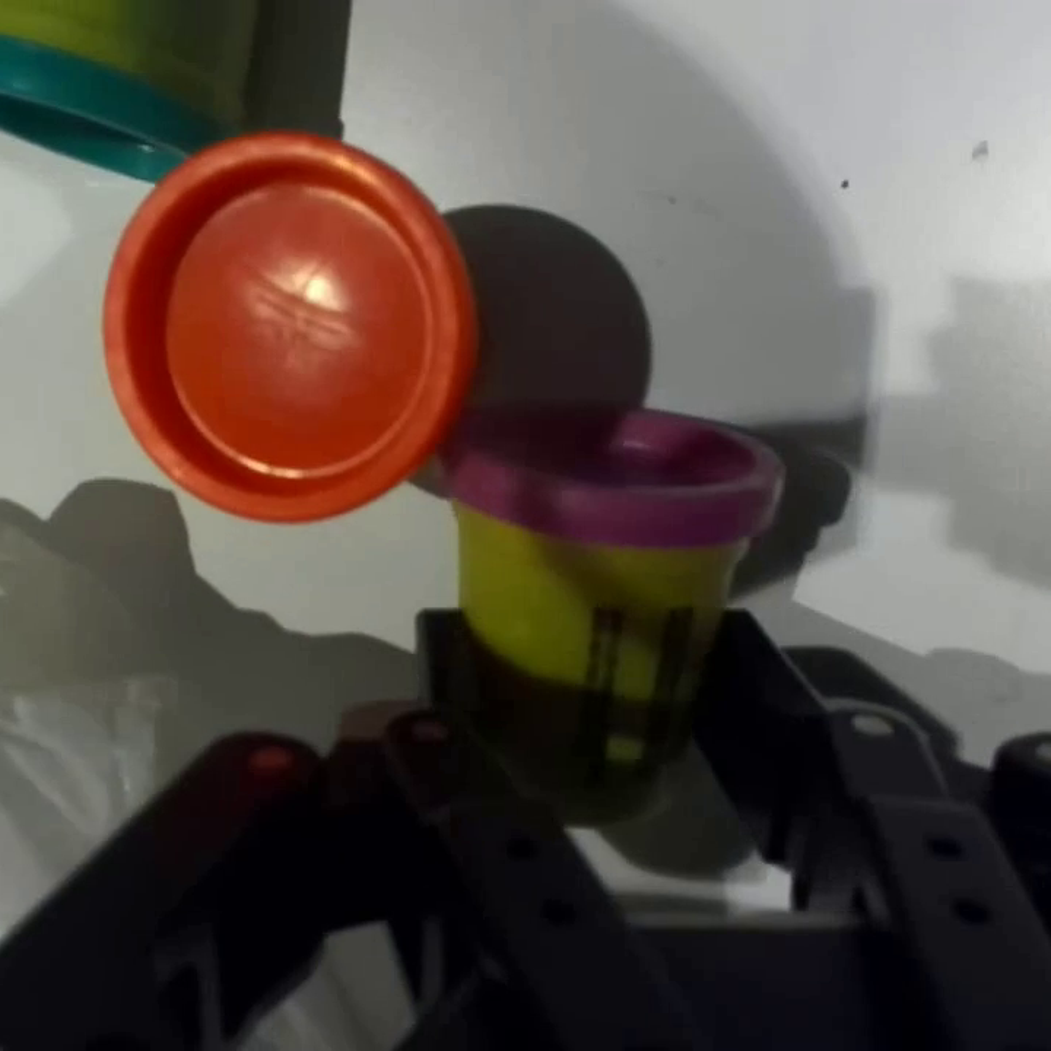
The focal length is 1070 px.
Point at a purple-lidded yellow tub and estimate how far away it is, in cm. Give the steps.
Position in the image: (599, 584)
Edge pixels: (456, 550), (710, 648)
Span in pixels = sqrt((710 - 456)^2 + (648 - 550)^2) = 272 px
True span: about 3.9 cm
Distance = focal length * true span / span in pixels = 1070 * 3.9 / 272 = 15.3 cm
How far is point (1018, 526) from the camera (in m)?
0.174
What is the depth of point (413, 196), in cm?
14.1
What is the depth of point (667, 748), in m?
0.158
